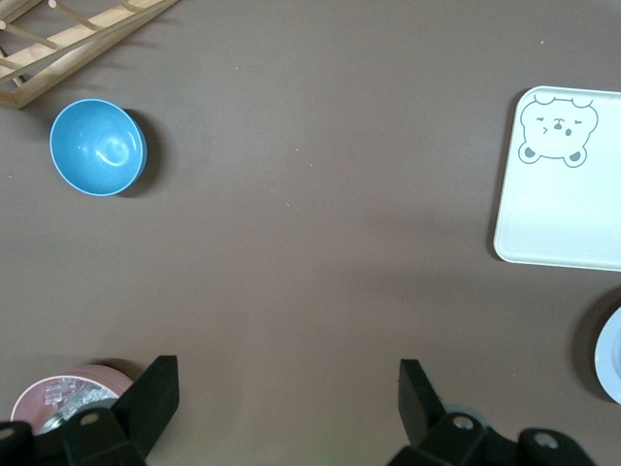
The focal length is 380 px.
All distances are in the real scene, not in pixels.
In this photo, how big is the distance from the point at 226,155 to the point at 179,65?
147 mm

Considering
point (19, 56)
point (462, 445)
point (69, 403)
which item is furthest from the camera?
point (69, 403)

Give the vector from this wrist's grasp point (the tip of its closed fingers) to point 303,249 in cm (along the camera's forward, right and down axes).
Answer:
(44.0, -0.6, -4.2)

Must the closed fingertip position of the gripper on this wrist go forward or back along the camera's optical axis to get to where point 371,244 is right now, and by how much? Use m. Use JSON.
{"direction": "forward", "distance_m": 0.437}

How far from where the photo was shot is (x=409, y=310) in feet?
2.031

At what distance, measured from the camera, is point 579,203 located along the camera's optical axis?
0.583 m

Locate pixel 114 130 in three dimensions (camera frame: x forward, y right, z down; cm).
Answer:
(56.0, -30.0, -16.0)

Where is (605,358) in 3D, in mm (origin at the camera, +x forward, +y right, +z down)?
(601, 471, 196)

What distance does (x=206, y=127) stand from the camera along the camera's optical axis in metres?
0.572

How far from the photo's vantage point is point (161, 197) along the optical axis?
0.592 m

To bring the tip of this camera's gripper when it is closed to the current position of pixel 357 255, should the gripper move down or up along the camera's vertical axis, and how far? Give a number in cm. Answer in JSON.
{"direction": "up", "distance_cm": 3.2}

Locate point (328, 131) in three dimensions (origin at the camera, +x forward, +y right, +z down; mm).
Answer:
(571, 23, -160)

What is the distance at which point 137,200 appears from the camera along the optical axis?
1.947ft

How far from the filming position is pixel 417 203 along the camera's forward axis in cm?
58.9

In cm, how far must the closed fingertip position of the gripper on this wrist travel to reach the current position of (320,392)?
52.5

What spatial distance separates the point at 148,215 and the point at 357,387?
45.0cm

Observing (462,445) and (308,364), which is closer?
(462,445)

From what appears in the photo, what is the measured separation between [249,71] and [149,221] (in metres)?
0.281

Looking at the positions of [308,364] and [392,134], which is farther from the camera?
[308,364]

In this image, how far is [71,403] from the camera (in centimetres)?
60.7

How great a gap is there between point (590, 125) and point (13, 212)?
91.1 cm

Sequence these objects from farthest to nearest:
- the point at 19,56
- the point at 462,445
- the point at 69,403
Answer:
1. the point at 69,403
2. the point at 19,56
3. the point at 462,445

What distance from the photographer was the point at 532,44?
54.5cm

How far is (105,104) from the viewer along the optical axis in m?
0.527

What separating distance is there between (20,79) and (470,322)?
796 mm

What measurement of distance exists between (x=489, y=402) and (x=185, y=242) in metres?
0.583

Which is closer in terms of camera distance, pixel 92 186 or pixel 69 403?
pixel 92 186
